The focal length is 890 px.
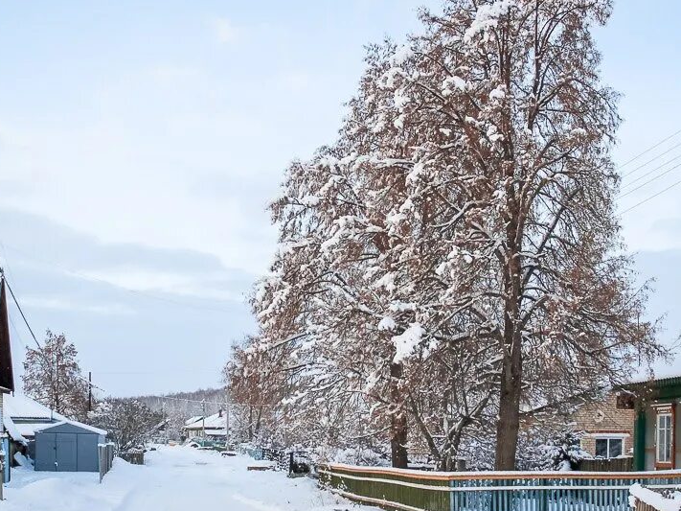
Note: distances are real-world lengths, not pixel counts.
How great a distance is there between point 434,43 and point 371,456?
667 inches

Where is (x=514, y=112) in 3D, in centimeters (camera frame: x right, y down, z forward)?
(421, -345, 2178)

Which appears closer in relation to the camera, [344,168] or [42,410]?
[344,168]

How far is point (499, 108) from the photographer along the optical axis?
66.4 ft

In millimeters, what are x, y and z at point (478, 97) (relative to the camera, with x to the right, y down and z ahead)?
(3362, -3855, 21947)

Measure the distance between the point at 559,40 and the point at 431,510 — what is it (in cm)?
1166

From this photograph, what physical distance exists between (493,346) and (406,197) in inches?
180

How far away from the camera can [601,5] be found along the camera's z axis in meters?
21.6

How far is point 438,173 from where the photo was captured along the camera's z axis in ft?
71.3

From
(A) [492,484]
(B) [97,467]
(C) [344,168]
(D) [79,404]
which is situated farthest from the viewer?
(D) [79,404]

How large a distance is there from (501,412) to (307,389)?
29.4 ft

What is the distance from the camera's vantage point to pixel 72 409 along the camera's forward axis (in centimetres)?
7503

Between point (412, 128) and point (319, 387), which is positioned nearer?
point (412, 128)

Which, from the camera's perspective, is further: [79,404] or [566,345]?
[79,404]

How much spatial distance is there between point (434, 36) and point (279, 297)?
9089 millimetres

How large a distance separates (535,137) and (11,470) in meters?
33.3

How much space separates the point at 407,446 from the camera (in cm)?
2833

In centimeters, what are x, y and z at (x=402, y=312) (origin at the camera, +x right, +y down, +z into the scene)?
(154, 140, 2225)

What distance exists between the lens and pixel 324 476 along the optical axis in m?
30.6

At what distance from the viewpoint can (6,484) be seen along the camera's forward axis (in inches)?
1248

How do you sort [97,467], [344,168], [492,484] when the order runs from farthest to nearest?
[97,467] > [344,168] > [492,484]

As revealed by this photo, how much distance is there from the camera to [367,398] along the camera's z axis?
25939 millimetres

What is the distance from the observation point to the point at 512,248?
21580 mm
